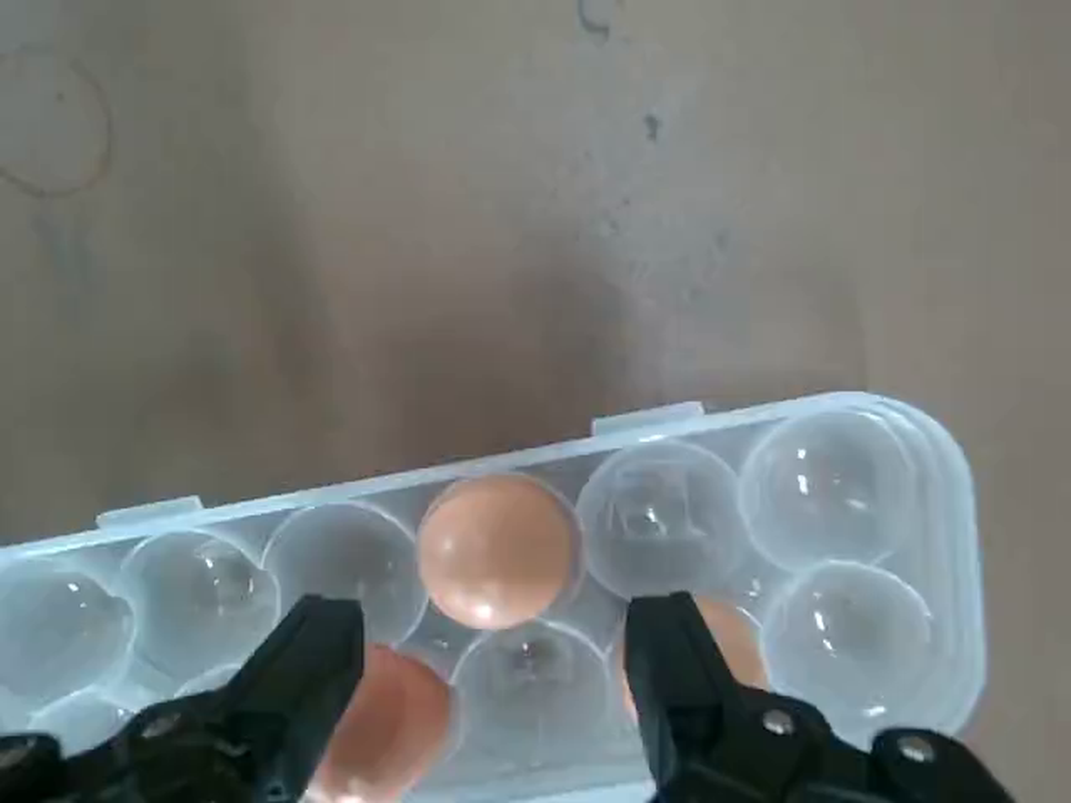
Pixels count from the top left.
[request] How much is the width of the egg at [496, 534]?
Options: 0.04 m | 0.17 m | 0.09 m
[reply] 0.04 m
